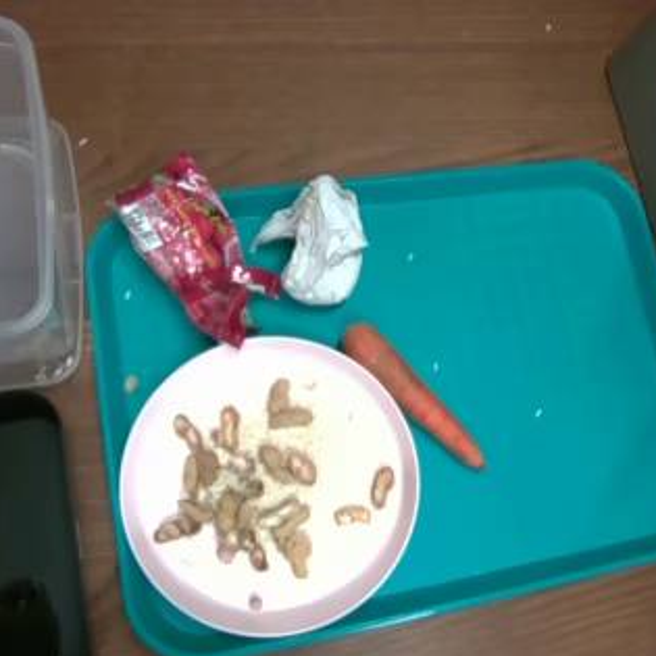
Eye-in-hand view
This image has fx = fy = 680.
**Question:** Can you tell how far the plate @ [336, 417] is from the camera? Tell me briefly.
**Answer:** 45.3 centimeters.

